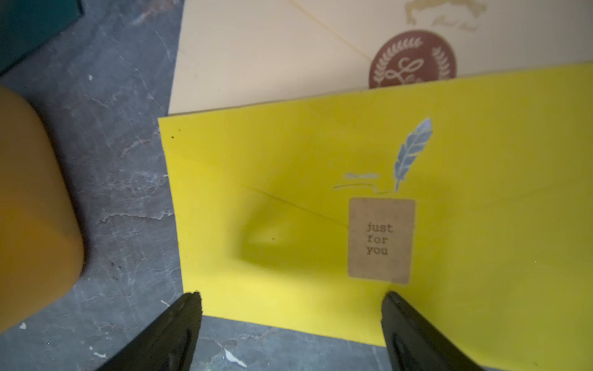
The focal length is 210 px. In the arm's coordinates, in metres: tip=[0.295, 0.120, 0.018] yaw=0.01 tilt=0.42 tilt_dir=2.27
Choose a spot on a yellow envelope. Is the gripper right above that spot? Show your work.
Yellow envelope: at (270, 168)
Where the gripper would land: (298, 286)
Error right in the image ≈ -0.014 m
Error up in the image ≈ 0.057 m
Image right, in the arm's axes = (cos(yaw), sin(yaw)) = (cos(0.01), sin(0.01)) = (1.000, 0.010)
Image up, in the arm's axes = (-sin(yaw), cos(yaw)) = (-0.010, 1.000)
Move = error right · image right + error up · image up = -0.014 · (1.000, 0.010) + 0.057 · (-0.010, 1.000) = (-0.015, 0.057) m
New position = tip + move = (0.295, 0.120) + (-0.015, 0.057) = (0.280, 0.177) m
Length of the move = √((-0.015)² + 0.057²) = 0.059 m
Lined up (within 0.02 m)? 0.059 ≥ 0.02, so no
